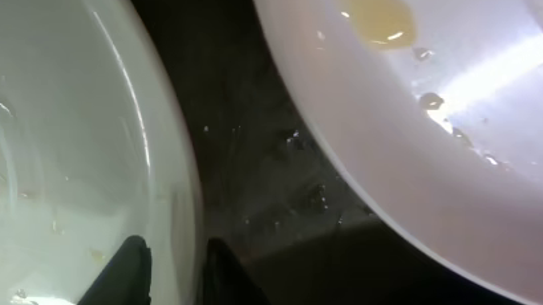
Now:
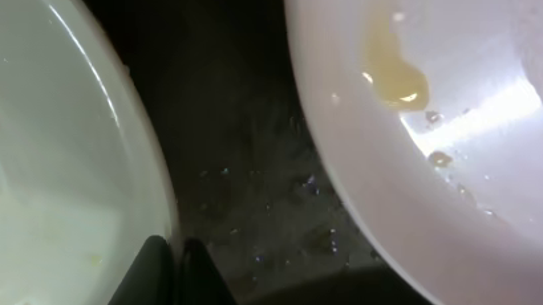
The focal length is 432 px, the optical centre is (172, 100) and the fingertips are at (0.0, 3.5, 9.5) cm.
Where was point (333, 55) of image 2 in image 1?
out of view
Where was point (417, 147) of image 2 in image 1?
[406, 90]
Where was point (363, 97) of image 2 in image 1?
[344, 37]
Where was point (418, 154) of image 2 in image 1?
[408, 97]
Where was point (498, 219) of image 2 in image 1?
[498, 164]
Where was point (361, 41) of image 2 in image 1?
out of view
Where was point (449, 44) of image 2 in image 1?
out of view
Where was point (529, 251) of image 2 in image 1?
[531, 195]
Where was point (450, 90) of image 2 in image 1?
[440, 23]
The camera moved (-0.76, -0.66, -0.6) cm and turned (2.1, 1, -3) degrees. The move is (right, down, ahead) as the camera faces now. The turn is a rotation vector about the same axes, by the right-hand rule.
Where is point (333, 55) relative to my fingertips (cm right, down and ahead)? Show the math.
Match in image 1: out of view, so can't triangulate
Depth by eye ≈ 7.9 cm
Right of the camera = (x - centre x) * depth / focal length = (333 - 172) * 7.9 / 432 = 2.9 cm
Down from the camera = (y - centre y) * depth / focal length = (55 - 100) * 7.9 / 432 = -0.8 cm
Offset = (right, down, depth) - fingertips = (2.9, -0.8, 7.9) - (0.0, 3.5, 9.5) = (2.9, -4.3, -1.6) cm
Would the fingertips close on that exact spot? no
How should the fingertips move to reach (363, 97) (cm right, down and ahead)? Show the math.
Match in image 1: (344, 37)
Lens distortion: small
With the camera's turn undone = (344, 37) rotated by (-2.1, -1, 3) degrees = (337, 62)
Disparity in y = 62 - 97 = -35 px
Pixels from centre = 62 - 100 = -38 px
Depth = (focal length * move down - pixels from centre * move ahead) / disparity = (432 * (-0.66) - (-38) * (-0.6)) / (-35) = (-285.12 - 22.8) / (-35) = -307.92 / (-35) = 8.8 cm
Right of the camera = (x - centre x) * depth / focal length = (363 - 172) * 8.8 / 432 = 3.9 cm
Down from the camera = (y - centre y) * depth / focal length = (97 - 100) * 8.8 / 432 = -0.1 cm
Offset = (right, down, depth) - fingertips = (3.9, -0.1, 8.8) - (0.0, 3.5, 9.5) = (3.9, -3.6, -0.7) cm
Would the fingertips close on that exact spot? no
